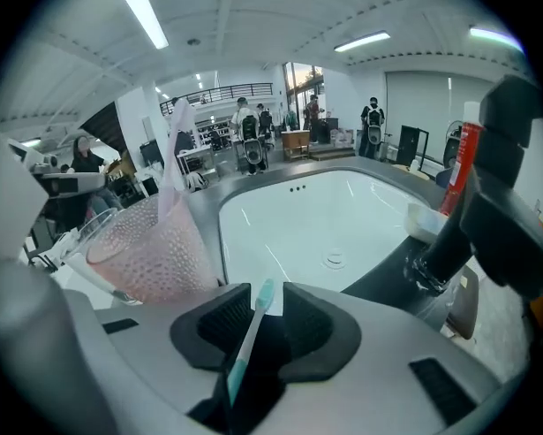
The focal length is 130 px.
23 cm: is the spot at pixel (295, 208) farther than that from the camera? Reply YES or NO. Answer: YES
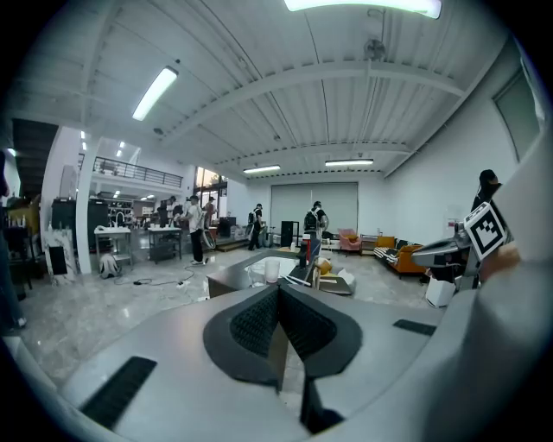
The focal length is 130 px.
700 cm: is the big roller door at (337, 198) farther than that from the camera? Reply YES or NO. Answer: NO
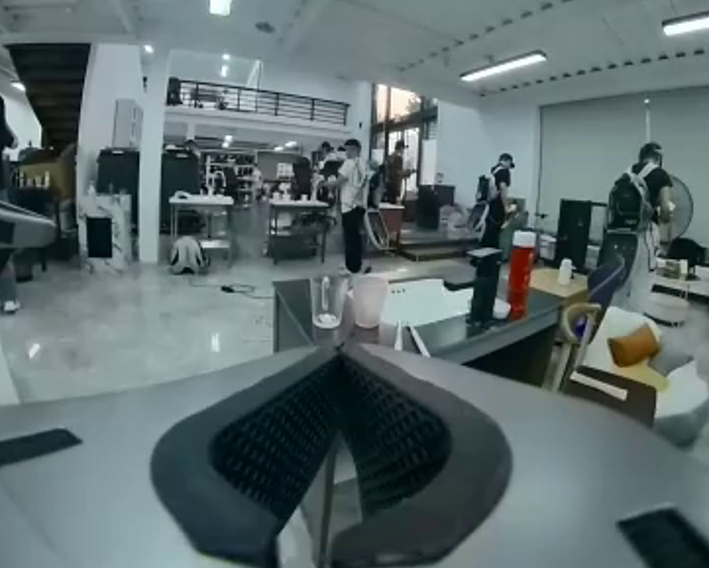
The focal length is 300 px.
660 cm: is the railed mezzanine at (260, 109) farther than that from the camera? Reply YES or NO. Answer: NO
